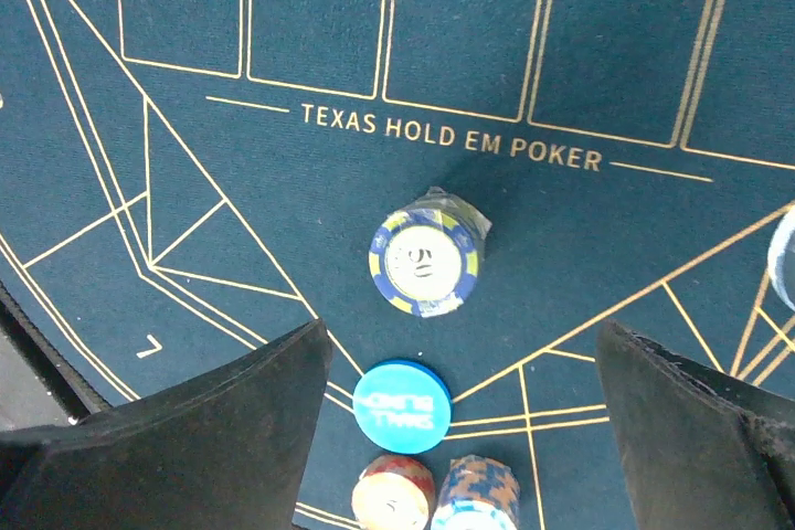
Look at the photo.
Question: Before I do anything, I need to know how wide the blue disc at column 402, row 403 is.
A) 5.0 cm
B) 8.9 cm
Answer: A)

Question: Compute the depth of the blue disc at column 402, row 403 in camera coordinates.
A) 46.8 cm
B) 23.6 cm
Answer: B)

